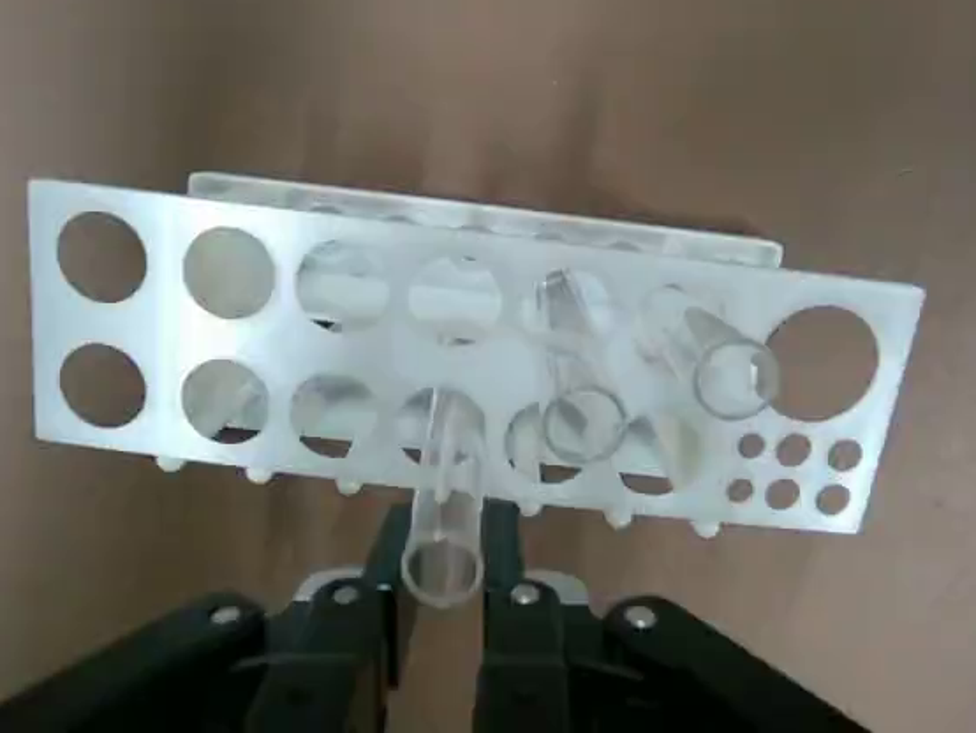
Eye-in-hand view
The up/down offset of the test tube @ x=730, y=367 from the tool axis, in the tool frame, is 4 centimetres up.
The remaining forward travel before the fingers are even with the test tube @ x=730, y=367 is 1 centimetre.
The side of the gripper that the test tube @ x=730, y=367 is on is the right.
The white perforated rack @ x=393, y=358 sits 5 centimetres from the gripper's fingertips.
